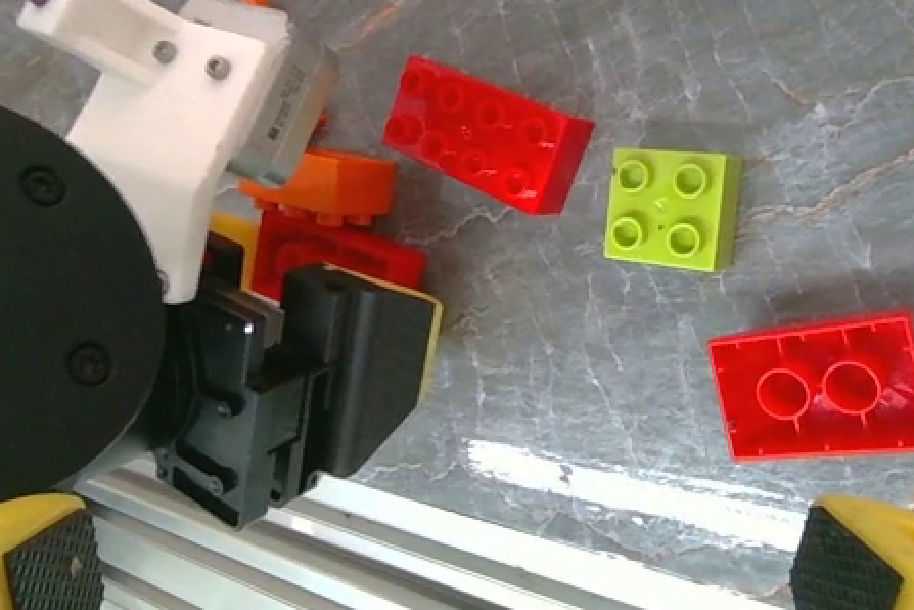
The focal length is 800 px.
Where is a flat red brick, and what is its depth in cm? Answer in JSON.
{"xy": [823, 387], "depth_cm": 19.5}
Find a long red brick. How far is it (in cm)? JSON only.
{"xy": [489, 134], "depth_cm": 24.9}
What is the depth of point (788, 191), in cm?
21.8
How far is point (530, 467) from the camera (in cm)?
26.5
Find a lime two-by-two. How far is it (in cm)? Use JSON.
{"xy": [673, 207], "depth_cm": 21.7}
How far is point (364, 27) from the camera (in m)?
0.300
